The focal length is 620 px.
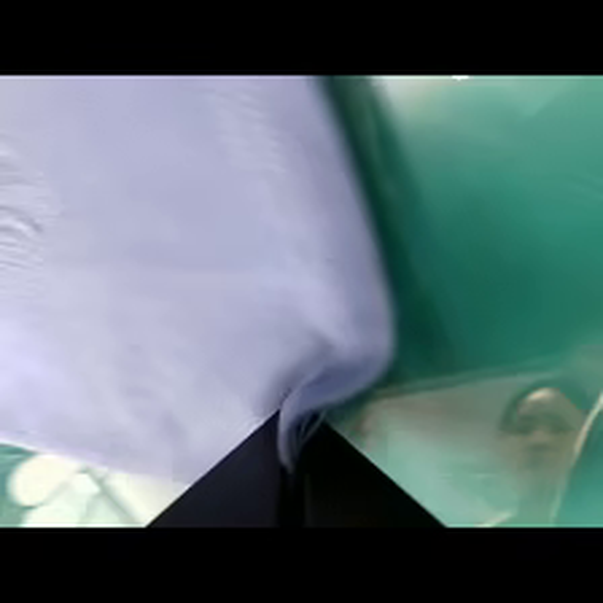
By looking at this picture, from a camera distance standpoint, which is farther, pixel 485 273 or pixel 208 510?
pixel 485 273

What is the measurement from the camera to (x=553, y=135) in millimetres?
123

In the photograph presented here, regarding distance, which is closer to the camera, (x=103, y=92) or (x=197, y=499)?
(x=197, y=499)

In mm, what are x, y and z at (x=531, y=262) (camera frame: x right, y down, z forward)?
(62, -17, 142)

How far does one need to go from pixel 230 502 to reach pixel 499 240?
0.085 metres

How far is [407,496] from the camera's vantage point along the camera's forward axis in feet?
0.377

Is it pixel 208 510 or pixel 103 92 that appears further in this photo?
pixel 103 92

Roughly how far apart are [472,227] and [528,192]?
14 millimetres

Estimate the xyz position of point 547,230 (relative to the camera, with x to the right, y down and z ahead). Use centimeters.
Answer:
(6.3, -2.3, 13.5)

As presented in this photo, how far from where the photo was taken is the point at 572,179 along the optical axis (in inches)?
4.99

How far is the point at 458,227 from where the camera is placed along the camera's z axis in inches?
5.65

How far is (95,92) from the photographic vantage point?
0.156m

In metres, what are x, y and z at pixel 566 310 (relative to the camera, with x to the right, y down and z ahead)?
(0.072, -0.006, 0.146)

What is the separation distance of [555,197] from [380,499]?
0.241 ft

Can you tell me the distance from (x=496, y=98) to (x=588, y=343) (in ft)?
0.209

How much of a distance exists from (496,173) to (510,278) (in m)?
0.027

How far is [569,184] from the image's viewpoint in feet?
0.418

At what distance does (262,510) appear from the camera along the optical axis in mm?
109

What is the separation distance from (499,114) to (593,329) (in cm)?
5.7

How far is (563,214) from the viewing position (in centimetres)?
13.2

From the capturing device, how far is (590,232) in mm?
132
